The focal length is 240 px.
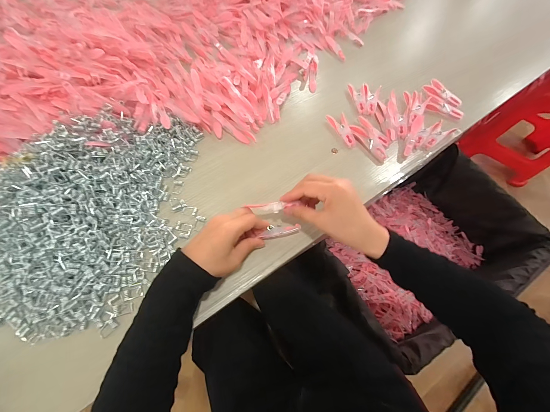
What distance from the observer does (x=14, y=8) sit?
530 mm

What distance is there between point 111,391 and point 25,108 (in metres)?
0.443

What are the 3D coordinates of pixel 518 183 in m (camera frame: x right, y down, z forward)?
(1.265, -0.119, 1.245)

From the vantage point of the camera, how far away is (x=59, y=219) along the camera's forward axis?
326 millimetres

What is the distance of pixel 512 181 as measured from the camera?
127.7 centimetres

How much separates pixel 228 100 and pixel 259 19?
254mm

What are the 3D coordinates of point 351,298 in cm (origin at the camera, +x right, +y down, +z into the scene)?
(20.8, 25.4, 65.6)

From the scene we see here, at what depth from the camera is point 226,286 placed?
33.2 centimetres

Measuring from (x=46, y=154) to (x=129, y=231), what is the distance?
0.514ft

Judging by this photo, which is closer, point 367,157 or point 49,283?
point 49,283

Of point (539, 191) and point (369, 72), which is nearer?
point (539, 191)

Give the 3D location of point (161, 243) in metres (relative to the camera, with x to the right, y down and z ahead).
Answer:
(-0.164, 0.054, 0.347)

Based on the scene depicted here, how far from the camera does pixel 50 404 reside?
0.922 ft

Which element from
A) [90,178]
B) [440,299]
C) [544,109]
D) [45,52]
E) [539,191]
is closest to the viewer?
[440,299]

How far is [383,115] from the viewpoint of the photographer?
46.0cm

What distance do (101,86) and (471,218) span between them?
1188 mm

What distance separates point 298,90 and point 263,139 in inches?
5.66

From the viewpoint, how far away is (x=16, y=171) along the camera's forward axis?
0.326 meters

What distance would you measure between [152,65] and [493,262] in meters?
1.248

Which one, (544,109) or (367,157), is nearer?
(367,157)

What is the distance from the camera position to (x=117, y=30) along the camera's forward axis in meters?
0.457

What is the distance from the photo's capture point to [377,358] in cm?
47.7

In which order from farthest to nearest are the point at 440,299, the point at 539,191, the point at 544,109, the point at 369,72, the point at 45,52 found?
1. the point at 369,72
2. the point at 539,191
3. the point at 544,109
4. the point at 45,52
5. the point at 440,299
